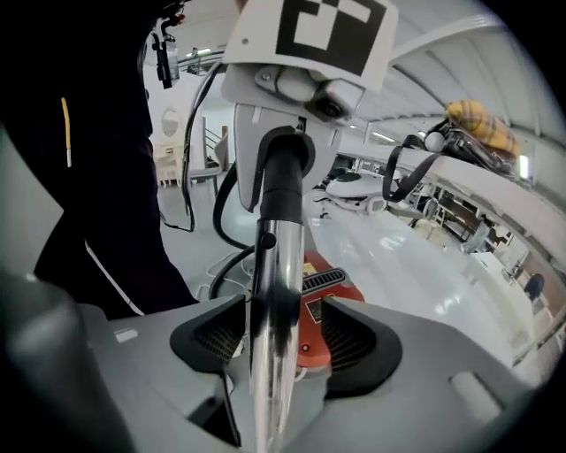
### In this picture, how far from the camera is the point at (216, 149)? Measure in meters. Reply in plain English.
The point at (216, 149) has a depth from the camera of 0.995 metres.

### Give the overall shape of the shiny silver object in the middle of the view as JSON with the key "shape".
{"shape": "cylindrical"}

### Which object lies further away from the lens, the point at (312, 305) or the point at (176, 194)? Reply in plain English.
Out of the point at (312, 305) and the point at (176, 194), the one further from the camera is the point at (176, 194).

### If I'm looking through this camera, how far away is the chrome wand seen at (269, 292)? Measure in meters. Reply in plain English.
Looking through the camera, the chrome wand seen at (269, 292) is about 0.092 metres away.

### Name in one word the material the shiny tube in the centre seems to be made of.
Metal

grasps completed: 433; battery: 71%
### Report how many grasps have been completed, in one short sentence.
433 grasps have been completed.

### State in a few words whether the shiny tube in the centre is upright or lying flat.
Roughly upright

